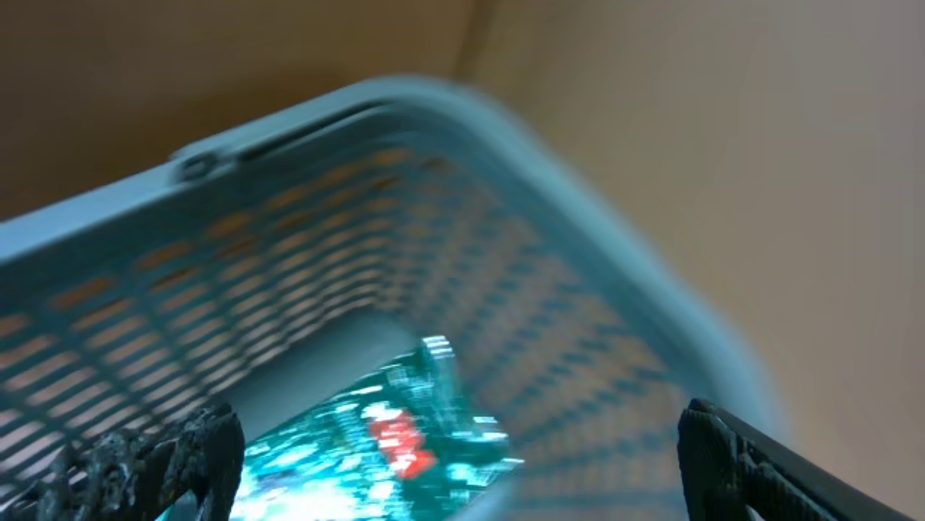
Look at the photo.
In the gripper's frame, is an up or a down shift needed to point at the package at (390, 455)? Down.
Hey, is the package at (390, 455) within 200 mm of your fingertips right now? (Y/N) N.
